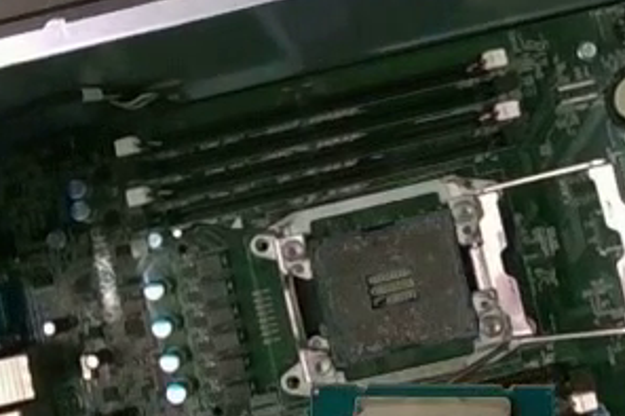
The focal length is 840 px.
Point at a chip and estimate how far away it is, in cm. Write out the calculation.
Location: (393, 288)
Edges: (320, 309), (466, 275)
Size in the image = √((466 − 320)² + (309 − 275)²) = 150 px
Physical size ≈ 5.9 cm
Depth = focal length × physical size / size in the image = 840 × 5.9 / 150 = 33.0 cm
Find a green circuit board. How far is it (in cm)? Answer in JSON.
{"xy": [125, 224], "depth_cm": 33.8}
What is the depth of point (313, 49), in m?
0.309
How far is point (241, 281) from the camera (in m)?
0.336
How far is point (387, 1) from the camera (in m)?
0.259
